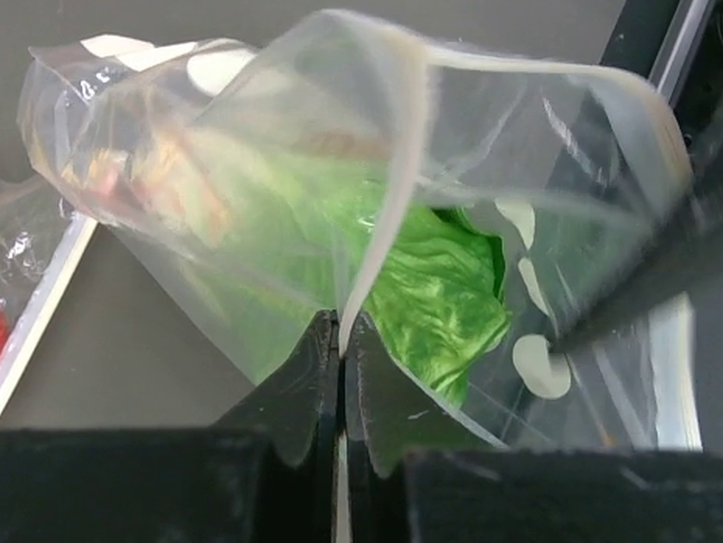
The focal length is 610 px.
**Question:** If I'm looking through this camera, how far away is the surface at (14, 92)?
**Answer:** Depth: 322 mm.

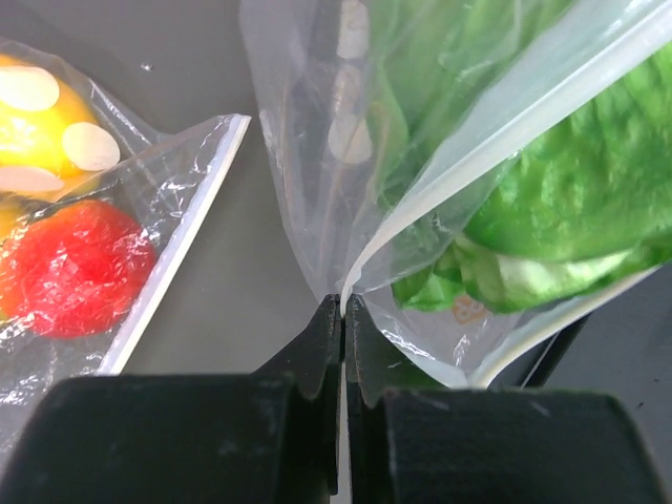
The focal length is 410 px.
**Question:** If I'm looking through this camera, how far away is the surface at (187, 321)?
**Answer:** Depth: 275 mm.

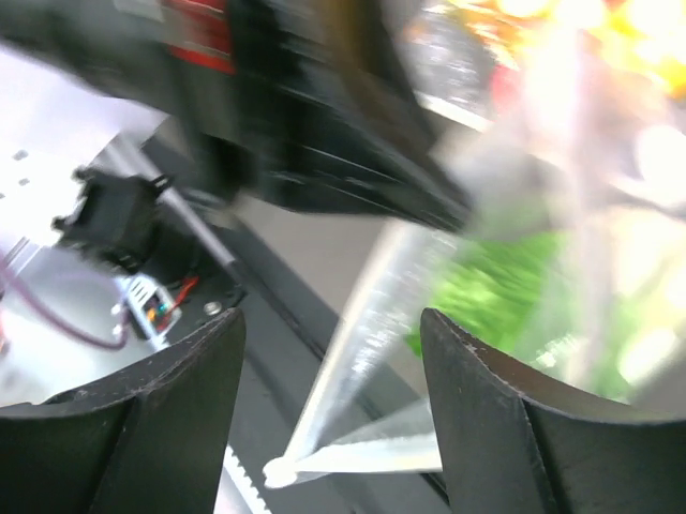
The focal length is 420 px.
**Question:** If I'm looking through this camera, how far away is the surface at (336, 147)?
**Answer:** Depth: 141 mm.

